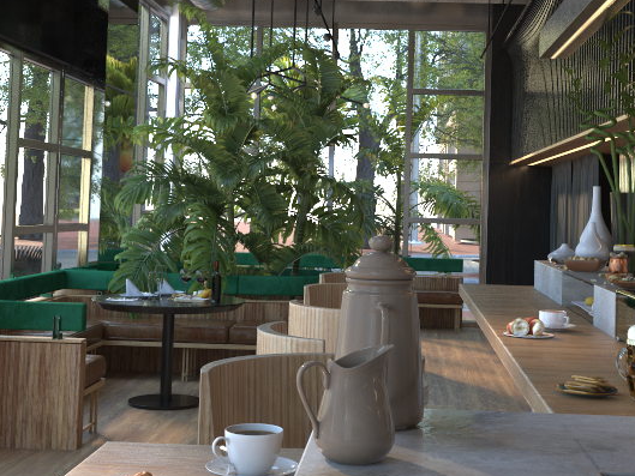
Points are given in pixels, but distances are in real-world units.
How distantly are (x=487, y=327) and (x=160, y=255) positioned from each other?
5.73 metres

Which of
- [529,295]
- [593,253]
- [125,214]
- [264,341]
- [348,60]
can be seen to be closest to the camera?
[264,341]

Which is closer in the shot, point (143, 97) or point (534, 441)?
point (534, 441)

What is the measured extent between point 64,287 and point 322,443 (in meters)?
8.43

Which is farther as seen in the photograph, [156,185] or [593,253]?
[156,185]

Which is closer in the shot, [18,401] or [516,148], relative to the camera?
[18,401]

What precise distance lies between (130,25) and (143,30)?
2.29m

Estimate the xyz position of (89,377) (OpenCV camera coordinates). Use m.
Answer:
(-1.37, 0.83, 6.59)

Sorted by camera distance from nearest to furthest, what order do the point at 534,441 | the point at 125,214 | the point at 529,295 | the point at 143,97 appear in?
the point at 534,441, the point at 529,295, the point at 125,214, the point at 143,97

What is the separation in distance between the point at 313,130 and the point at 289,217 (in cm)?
88

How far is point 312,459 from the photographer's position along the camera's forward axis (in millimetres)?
1154

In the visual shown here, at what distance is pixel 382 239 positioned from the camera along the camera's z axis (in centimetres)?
133

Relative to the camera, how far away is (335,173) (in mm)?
13473

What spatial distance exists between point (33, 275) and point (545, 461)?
784 cm

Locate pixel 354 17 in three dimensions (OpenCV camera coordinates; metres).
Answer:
(0.47, -2.79, 13.30)

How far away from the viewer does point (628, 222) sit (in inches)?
194

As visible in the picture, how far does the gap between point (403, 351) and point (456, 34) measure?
12.4 m

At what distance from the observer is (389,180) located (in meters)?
13.4

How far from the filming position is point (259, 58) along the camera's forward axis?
10443 mm

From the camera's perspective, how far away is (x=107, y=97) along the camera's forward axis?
9.44m

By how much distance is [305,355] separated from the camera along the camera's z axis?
2.54m

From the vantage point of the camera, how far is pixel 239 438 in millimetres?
1629

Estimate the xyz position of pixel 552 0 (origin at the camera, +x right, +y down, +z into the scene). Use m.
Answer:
(2.12, -2.14, 9.39)
